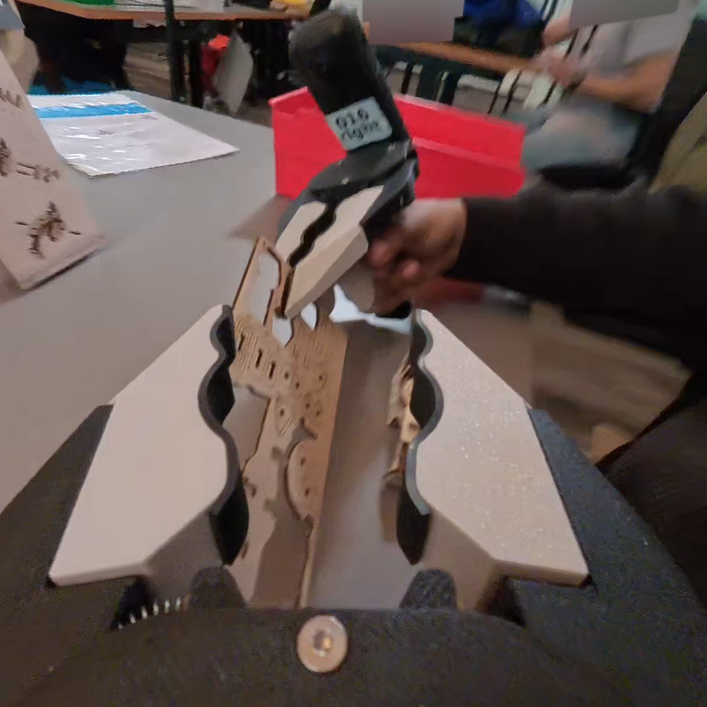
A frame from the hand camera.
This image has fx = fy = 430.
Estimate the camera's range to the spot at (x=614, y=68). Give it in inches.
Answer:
63.8 in
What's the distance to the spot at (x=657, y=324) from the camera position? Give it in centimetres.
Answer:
38.8 cm
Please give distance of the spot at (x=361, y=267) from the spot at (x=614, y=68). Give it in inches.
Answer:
76.0 in
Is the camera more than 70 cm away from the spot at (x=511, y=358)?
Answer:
Nope
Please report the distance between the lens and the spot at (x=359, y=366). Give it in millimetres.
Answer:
323 mm
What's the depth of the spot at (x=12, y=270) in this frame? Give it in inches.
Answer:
11.7 in
